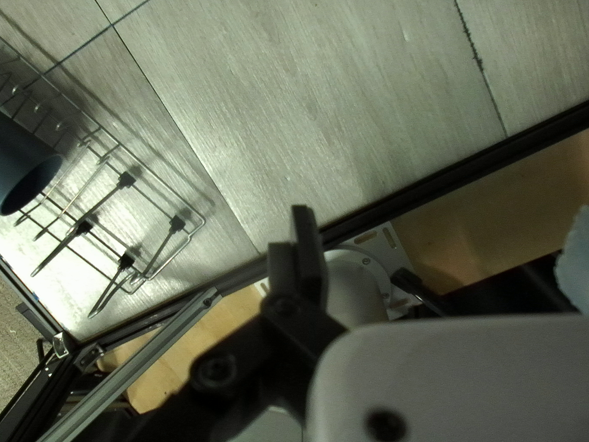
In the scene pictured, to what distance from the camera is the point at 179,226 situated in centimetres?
53.7

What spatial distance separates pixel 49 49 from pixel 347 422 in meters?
0.515

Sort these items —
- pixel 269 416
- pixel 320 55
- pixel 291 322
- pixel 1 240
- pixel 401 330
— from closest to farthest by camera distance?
pixel 401 330
pixel 291 322
pixel 269 416
pixel 320 55
pixel 1 240

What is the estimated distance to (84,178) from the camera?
0.513 metres

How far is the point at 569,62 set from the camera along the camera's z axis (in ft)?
1.510

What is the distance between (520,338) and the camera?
0.084m

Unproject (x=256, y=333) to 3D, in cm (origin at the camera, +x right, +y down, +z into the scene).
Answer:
(-0.9, 2.8, 10.8)

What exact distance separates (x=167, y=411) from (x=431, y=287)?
1.702 ft

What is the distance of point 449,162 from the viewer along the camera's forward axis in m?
0.503

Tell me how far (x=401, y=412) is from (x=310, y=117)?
0.435m

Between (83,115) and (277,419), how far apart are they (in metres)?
0.383

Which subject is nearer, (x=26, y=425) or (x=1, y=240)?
(x=26, y=425)

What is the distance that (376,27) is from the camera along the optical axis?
0.446m

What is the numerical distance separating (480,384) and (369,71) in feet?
1.411

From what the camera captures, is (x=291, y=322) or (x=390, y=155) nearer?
(x=291, y=322)

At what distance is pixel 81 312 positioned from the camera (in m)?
0.594

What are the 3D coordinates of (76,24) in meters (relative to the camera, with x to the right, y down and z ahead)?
(-0.227, -0.204, 0.444)

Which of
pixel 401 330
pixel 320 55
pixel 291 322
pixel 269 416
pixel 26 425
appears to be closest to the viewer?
pixel 401 330

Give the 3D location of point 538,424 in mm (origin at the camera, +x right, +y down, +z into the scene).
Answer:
(36, 31, 70)

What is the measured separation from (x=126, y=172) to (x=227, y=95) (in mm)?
152

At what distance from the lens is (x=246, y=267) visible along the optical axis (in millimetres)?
558

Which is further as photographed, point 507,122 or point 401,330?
point 507,122

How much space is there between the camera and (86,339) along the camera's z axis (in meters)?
0.614
